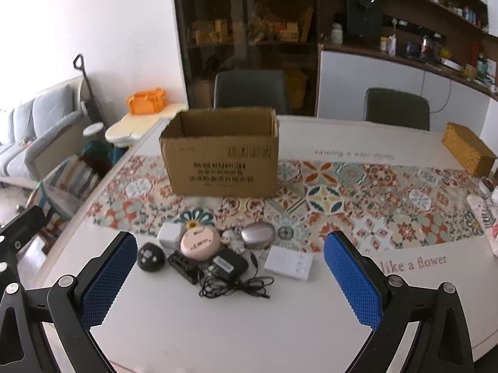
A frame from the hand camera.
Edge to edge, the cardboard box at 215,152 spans 22.6 cm.
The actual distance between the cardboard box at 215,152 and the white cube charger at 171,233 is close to 17.1 cm.
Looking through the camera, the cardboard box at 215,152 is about 42.1 cm away.
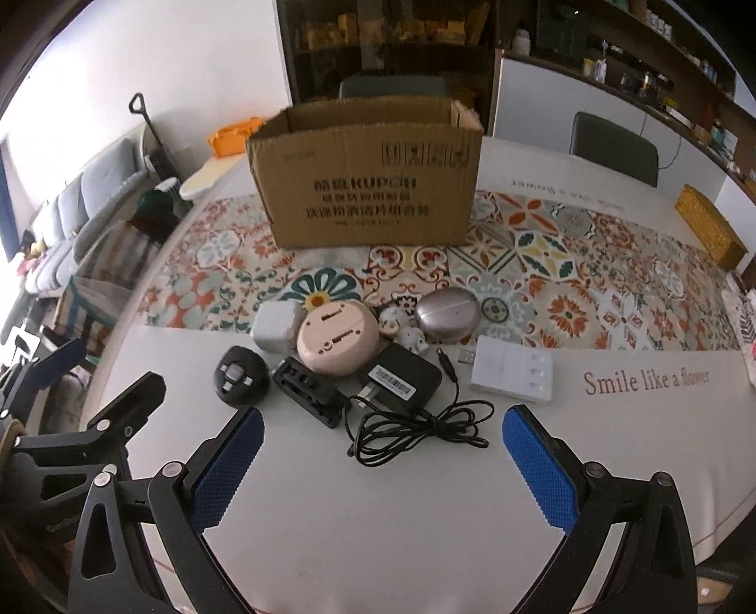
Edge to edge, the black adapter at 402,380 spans 5.4 cm.
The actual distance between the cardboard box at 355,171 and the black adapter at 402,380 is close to 19.8 cm.
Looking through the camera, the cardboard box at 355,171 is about 25.3 cm away.
